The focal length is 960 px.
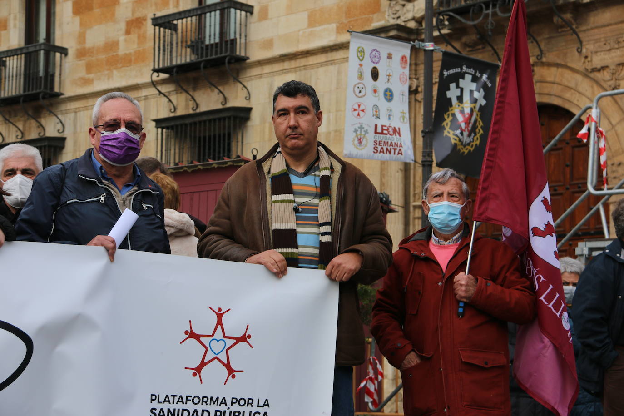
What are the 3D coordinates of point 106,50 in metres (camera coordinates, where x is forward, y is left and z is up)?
(19.42, 4.15, 3.19)

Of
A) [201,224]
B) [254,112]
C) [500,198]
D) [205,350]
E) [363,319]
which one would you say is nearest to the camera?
[205,350]

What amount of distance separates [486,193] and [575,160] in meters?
8.52

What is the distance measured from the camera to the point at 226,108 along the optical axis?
1683 centimetres

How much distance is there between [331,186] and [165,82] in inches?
560

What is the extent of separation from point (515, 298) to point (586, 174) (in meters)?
8.72

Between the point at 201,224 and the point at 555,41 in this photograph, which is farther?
the point at 555,41

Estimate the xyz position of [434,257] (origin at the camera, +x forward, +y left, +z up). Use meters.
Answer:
(4.87, -0.62, -0.25)

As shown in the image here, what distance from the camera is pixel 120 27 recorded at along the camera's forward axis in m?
19.2

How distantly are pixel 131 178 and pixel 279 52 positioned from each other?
40.3ft

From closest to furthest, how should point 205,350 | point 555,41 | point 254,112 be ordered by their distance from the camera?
point 205,350, point 555,41, point 254,112

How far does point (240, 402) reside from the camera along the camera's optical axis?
13.5 feet

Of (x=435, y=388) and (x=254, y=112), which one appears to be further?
(x=254, y=112)

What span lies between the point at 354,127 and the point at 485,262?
6736 mm

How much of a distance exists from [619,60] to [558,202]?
207 centimetres

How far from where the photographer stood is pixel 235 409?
4.11 meters

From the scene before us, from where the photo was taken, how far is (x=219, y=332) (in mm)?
4188

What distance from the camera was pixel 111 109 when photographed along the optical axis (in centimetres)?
442

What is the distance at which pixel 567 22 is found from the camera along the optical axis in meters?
12.8

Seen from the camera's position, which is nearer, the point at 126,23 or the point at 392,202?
the point at 392,202

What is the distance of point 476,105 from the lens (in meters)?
11.2

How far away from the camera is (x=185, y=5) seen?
718 inches

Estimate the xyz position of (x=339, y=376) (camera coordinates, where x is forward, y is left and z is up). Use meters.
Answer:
(4.36, -0.12, -0.76)
